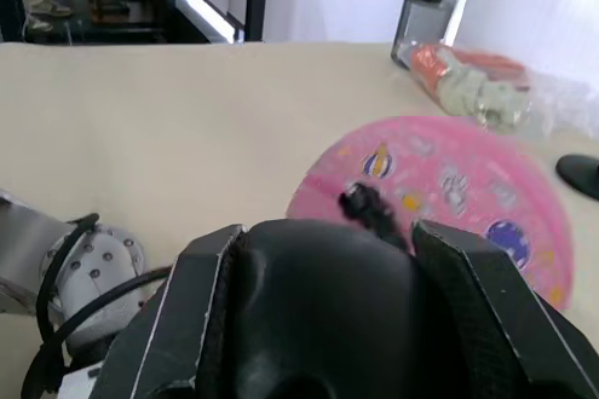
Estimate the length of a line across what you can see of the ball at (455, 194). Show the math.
True size ≈ 15.4 cm
Endpoints: (326, 151), (570, 233)
Apparent size = sqrt((570 - 326)^2 + (233 - 151)^2) = 257 px
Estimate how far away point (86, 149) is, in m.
0.517
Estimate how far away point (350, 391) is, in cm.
6.4
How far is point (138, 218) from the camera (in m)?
0.436
